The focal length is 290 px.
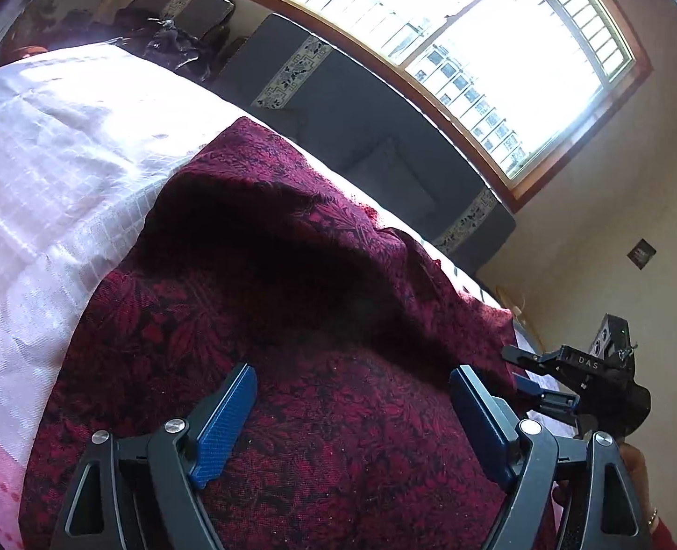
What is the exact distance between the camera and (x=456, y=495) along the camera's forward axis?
0.389ft

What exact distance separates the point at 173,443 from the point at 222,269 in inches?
3.61

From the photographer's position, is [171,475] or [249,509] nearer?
[171,475]

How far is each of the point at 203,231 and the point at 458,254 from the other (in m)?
1.349

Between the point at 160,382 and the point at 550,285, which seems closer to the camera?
the point at 160,382

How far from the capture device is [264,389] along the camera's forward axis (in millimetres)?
108

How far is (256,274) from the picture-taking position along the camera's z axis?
0.147 m

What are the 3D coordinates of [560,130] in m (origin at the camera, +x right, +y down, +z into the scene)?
(1.329, -0.909, 1.191)

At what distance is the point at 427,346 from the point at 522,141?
5.783 feet

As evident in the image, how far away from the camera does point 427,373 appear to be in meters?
0.199

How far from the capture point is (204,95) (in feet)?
1.053

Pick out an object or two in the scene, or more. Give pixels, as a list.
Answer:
- red sleeve (668, 545)

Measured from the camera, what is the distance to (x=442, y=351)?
217 millimetres

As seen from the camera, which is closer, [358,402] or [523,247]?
[358,402]

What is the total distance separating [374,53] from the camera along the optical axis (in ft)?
3.429

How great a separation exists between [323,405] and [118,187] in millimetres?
174

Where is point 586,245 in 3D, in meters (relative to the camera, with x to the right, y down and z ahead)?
(1.689, -0.228, 1.417)

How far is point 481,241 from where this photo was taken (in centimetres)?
128.7
